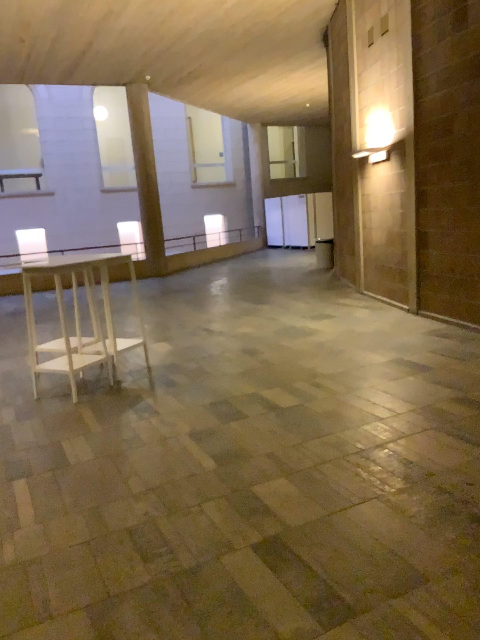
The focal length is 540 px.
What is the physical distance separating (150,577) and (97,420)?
1.97 meters

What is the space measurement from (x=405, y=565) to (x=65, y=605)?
1377mm

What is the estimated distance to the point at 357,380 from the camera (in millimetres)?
4500

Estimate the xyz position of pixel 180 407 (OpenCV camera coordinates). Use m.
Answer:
(-0.46, 0.74, 4.20)

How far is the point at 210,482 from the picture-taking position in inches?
118

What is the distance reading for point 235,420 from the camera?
152 inches

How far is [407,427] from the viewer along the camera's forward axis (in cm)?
350

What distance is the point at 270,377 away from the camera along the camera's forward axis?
4.75m

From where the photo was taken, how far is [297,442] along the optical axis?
134 inches

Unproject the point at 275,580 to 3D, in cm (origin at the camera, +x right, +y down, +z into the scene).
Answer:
(15, 108, 216)

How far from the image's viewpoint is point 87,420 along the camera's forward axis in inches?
160

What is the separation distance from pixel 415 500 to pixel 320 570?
2.38ft

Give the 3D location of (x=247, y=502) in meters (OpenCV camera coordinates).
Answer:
(0.04, 0.97, 2.75)

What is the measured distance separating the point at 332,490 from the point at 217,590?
0.91 meters

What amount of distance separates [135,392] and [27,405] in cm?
89

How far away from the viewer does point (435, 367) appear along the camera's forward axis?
15.3ft

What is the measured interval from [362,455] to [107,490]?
1485mm

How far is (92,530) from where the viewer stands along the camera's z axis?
103 inches
